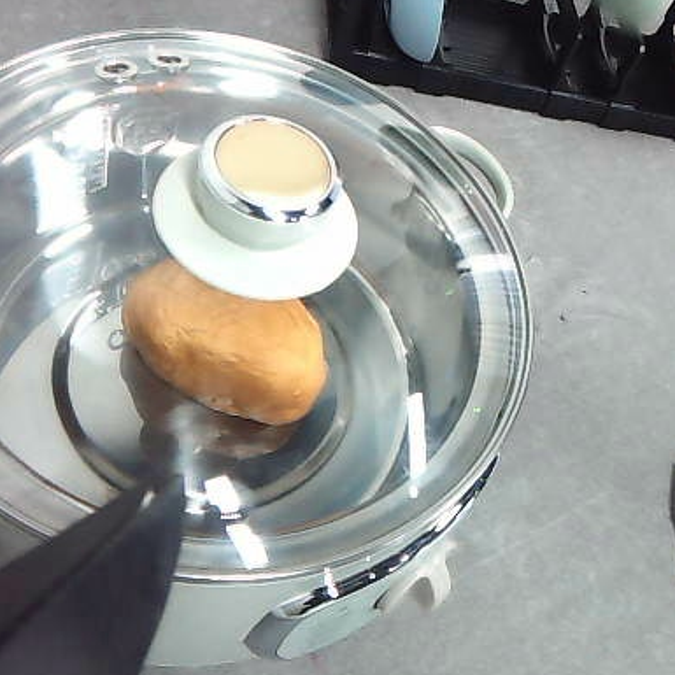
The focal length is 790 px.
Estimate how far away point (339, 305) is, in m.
0.43
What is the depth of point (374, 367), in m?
0.42
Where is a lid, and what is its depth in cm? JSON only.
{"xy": [9, 232], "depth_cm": 33.1}
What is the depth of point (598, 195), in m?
0.63
